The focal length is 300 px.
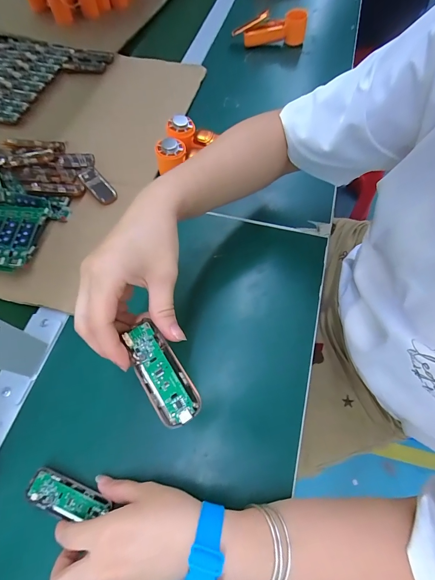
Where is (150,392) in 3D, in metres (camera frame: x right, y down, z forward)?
(-0.049, 0.074, 0.215)

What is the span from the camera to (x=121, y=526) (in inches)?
9.04

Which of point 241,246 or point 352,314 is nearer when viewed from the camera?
point 352,314

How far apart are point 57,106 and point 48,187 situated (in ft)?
0.757

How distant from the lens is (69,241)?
412 mm

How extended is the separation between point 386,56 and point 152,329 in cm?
29.1

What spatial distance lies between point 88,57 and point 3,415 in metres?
0.652

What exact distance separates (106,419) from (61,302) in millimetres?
152

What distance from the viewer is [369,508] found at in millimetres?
262

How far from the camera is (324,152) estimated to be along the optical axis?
0.960 feet

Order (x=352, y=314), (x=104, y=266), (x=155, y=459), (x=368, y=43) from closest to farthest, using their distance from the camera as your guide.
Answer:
1. (x=104, y=266)
2. (x=155, y=459)
3. (x=352, y=314)
4. (x=368, y=43)

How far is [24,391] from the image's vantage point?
33.1 centimetres

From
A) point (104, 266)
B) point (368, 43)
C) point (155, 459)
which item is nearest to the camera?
point (104, 266)

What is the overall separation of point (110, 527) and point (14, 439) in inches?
6.20

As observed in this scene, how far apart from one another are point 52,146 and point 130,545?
52.4 cm

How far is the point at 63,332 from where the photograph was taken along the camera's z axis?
1.184 feet

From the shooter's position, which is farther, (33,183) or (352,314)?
(33,183)

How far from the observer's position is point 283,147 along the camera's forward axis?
0.325m

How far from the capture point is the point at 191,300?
40.4 centimetres

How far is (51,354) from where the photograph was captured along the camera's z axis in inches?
13.81

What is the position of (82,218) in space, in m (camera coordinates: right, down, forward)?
(-0.193, -0.103, 0.431)

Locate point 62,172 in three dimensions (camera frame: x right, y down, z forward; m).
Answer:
(-0.238, -0.180, 0.463)

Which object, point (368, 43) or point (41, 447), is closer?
point (41, 447)
